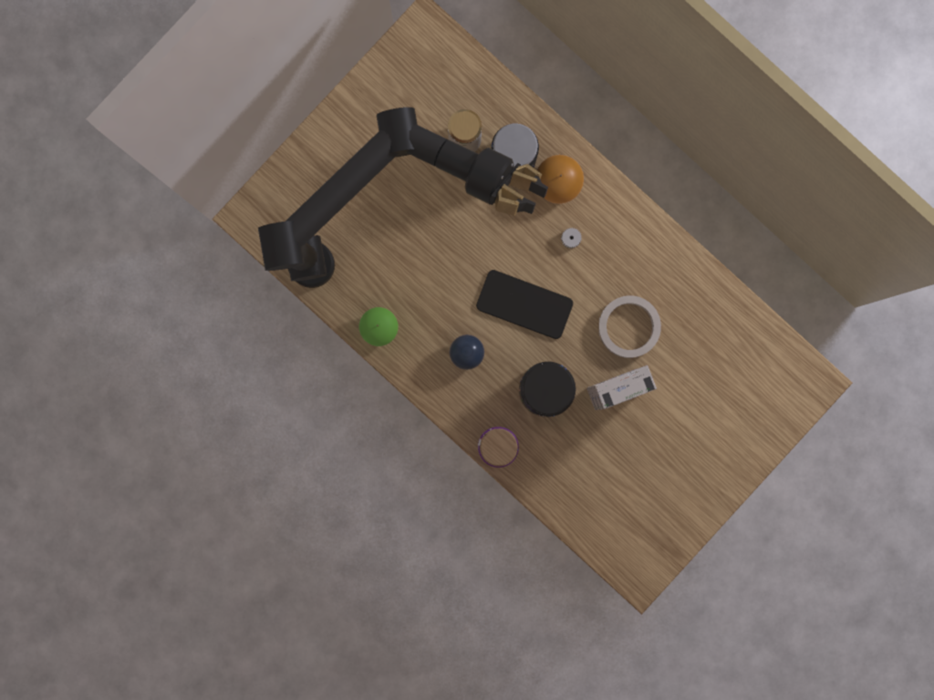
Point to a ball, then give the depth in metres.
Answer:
[466,352], 2.796 metres

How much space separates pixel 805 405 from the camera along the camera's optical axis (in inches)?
112.22

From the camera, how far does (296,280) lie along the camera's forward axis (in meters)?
2.74

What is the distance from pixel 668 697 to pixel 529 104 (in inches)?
53.04

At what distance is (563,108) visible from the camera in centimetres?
362.7

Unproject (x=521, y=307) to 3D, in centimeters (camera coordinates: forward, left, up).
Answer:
(284.8, -8.8, 6.9)

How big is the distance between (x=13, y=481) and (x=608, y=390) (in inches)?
58.46

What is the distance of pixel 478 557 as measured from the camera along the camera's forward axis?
3.59 meters

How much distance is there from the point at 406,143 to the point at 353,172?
0.09 meters

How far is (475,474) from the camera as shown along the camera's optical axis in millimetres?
3595

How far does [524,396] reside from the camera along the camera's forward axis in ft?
9.03

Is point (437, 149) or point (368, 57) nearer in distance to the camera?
point (437, 149)

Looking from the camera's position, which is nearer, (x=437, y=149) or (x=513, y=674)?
(x=437, y=149)

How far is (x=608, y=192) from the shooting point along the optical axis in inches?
112.78

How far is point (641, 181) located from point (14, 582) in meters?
1.52

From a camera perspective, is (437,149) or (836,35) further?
(836,35)

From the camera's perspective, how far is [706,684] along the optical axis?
357.7cm

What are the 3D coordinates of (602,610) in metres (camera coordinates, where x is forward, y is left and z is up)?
(3.584, -0.275, -0.529)
